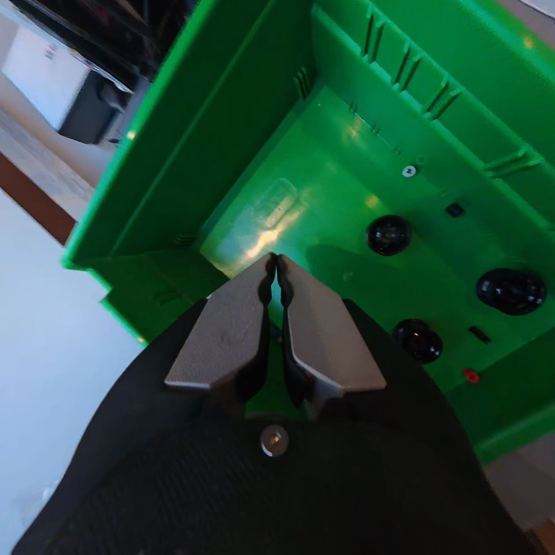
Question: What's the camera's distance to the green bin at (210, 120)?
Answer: 5 in.

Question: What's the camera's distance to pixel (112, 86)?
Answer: 8 in.

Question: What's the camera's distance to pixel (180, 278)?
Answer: 8 in.

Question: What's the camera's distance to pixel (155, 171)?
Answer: 5 in.

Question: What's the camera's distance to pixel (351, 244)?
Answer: 8 in.

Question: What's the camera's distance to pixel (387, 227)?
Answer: 7 in.

